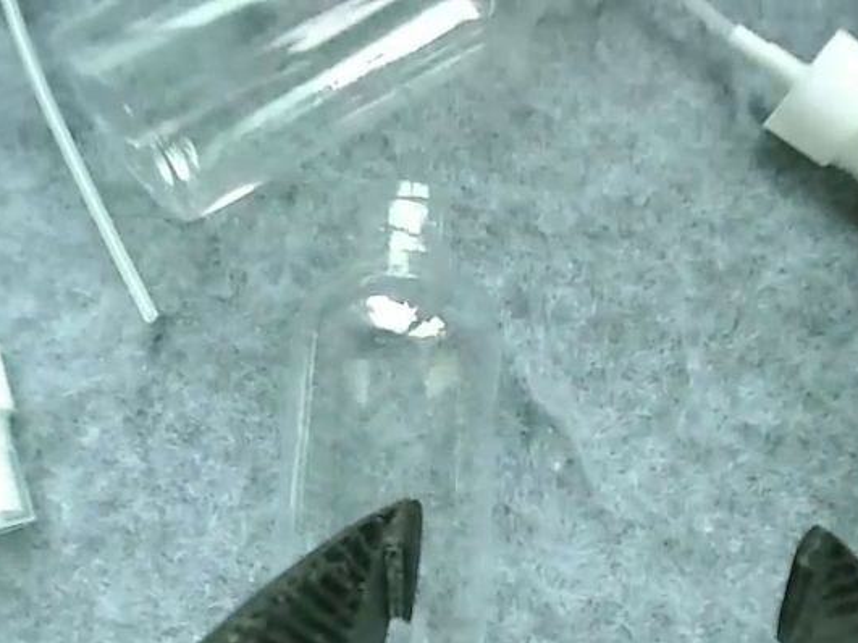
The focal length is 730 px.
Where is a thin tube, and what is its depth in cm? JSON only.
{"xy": [16, 23], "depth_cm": 17.3}
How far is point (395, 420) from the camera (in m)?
0.165
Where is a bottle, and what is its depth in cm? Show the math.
Position in the image: (393, 372)
Endpoints: (289, 475), (491, 482)
Apparent size = sqrt((491 - 289)**2 + (482 - 475)**2) = 202 px
True size ~ 4.5 cm
Distance from the camera = focal length * true size / apparent size = 730 * 4.5 / 202 = 16.3 cm
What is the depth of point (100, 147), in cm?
17.1
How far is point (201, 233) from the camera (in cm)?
16.9
